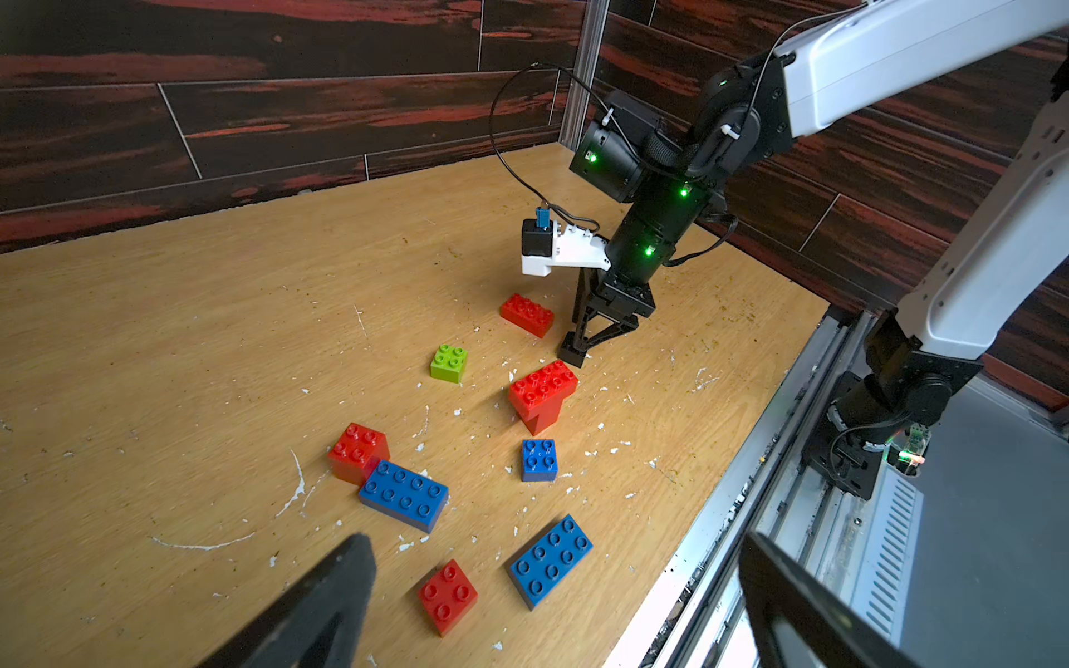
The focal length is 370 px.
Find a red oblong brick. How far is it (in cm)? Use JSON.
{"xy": [526, 313], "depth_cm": 47.4}
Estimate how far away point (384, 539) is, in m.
0.298
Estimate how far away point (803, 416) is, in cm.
47.8
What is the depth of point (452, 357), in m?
0.403
